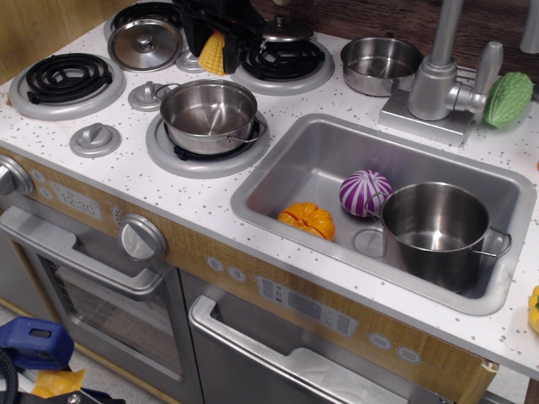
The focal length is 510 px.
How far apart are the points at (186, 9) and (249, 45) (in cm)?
6.9
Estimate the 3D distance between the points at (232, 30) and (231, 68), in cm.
3.9
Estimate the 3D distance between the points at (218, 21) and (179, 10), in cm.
4.5
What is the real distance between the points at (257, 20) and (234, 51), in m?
0.037
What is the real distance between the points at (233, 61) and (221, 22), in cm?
3.7
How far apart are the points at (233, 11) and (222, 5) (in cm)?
1.5
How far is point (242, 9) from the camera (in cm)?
46.2
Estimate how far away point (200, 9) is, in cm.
48.4
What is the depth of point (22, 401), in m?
0.262
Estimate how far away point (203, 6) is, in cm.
46.0
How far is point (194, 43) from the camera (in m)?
0.505
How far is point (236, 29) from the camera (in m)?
0.467
